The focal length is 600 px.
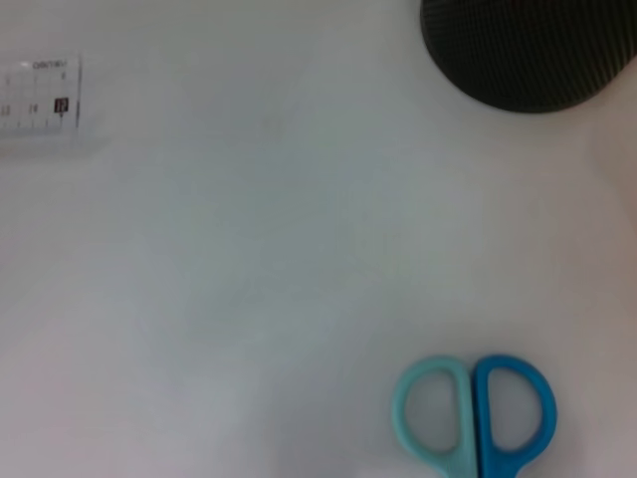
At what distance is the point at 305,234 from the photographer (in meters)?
0.212

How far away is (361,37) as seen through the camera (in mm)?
226

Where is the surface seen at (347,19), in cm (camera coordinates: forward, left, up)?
(22.8, -0.8, 8.3)

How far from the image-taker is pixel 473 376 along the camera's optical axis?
0.658 feet

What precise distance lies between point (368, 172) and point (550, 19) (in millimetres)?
76

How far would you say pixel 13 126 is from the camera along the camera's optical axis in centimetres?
21.8

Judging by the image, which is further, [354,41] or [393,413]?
[354,41]

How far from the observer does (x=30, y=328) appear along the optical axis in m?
0.207

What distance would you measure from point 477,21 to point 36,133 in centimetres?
15.6

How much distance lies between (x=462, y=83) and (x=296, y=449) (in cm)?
13.8

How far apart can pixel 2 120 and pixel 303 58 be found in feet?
0.363

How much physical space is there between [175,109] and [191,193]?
0.033 metres

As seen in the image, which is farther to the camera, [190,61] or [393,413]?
[190,61]

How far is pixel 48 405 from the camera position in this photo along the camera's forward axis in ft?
0.661

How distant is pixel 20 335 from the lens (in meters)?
0.206

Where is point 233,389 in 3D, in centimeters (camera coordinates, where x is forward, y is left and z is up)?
(20.2, 3.1, -5.0)

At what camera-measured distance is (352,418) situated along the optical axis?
0.199 metres

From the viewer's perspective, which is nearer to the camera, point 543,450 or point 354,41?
point 543,450

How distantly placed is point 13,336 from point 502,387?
0.165 metres

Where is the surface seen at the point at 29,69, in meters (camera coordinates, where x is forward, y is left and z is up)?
(0.223, 0.108, 0.063)

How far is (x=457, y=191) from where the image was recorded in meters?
0.214
